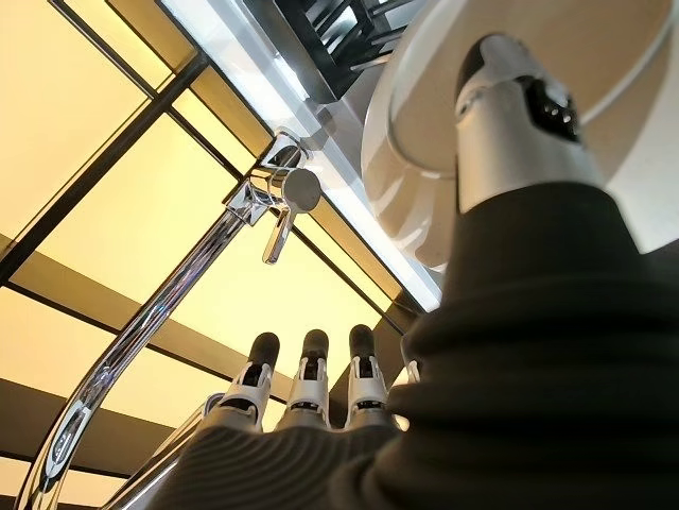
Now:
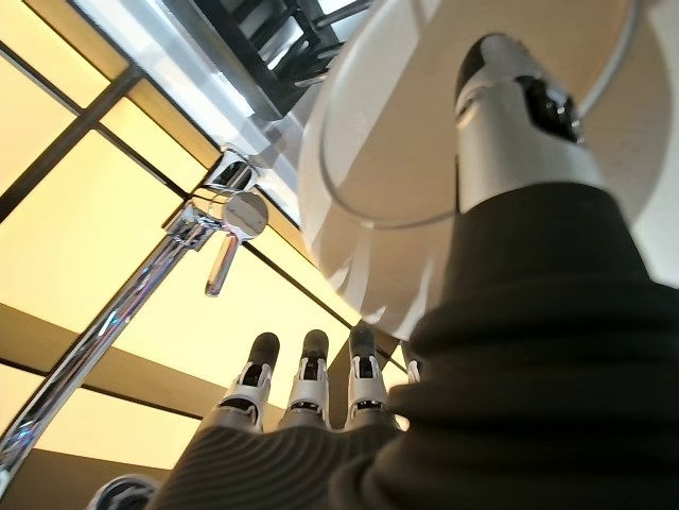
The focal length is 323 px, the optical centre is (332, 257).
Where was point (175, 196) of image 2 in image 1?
[231, 177]
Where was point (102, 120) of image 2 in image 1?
[173, 104]
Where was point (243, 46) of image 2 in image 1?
[307, 32]
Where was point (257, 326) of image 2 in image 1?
[297, 306]
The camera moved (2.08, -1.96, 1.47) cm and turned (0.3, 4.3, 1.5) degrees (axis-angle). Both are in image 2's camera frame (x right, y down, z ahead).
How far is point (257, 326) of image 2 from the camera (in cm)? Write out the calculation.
In image 1: (297, 306)
Lens distortion: small
Without the rotation = (297, 306) rotated by (-0.3, -4.3, -1.5) degrees = (274, 310)
Disparity in x = 274 − 257 = 17 px
Pixels from centre = 274 − 332 = -58 px
Depth = (focal length × move right − pixels from centre × move ahead) ÷ disparity = (323 × 2.08 − (-58) × 1.47) ÷ 17 = (671.84 − (-85.26)) ÷ 17 = 757.1 ÷ 17 = 44.5 cm
